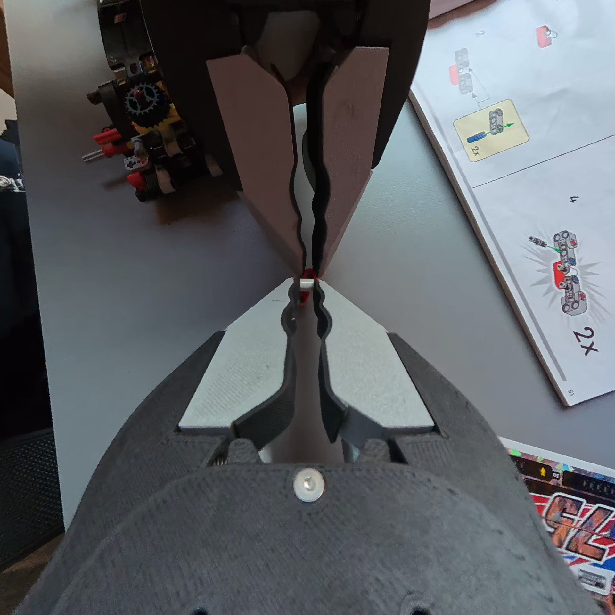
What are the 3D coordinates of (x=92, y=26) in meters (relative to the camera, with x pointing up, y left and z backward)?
(0.227, 0.174, -0.209)

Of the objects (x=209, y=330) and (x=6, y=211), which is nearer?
(x=209, y=330)

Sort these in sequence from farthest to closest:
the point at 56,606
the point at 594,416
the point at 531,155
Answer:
the point at 531,155 → the point at 594,416 → the point at 56,606

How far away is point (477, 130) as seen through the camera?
0.166 meters

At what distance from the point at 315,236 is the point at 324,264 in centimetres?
1.6

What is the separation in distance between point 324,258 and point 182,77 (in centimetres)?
9.0

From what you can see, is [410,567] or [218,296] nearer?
[410,567]

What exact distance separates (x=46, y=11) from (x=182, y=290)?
275 mm

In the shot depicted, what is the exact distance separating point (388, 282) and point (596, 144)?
15.2 centimetres

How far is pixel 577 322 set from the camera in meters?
0.145

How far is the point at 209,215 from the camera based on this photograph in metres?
0.176

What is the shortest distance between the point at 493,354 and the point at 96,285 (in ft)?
0.839

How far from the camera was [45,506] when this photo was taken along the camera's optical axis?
0.209 metres

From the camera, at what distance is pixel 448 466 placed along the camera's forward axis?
0.186 ft

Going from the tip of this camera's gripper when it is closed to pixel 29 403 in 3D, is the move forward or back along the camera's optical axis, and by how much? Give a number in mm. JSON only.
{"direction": "forward", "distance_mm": 87}

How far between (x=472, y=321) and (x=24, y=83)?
1.233 ft

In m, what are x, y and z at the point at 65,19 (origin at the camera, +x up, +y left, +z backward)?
(0.237, 0.199, -0.212)

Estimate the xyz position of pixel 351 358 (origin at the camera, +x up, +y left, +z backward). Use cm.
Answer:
(-1.7, -1.4, -8.4)

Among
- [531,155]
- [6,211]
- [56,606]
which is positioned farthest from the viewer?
[6,211]

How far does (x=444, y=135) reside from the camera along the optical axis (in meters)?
0.168

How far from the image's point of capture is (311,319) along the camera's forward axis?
0.159 metres

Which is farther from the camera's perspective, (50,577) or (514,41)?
(514,41)

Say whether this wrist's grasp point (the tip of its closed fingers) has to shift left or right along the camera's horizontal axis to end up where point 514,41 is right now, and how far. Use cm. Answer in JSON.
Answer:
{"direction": "right", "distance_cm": 13.8}

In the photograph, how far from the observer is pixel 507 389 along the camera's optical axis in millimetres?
144

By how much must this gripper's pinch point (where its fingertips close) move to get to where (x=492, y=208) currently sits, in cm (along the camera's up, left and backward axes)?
(4.7, -11.4, -0.6)

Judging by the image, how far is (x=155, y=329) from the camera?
0.168 metres

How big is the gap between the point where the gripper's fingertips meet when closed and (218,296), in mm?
59
